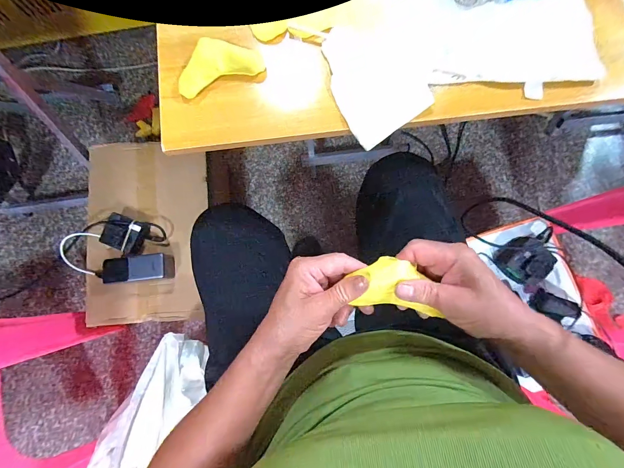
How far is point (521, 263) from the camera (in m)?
0.573
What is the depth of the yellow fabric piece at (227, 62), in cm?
37.3
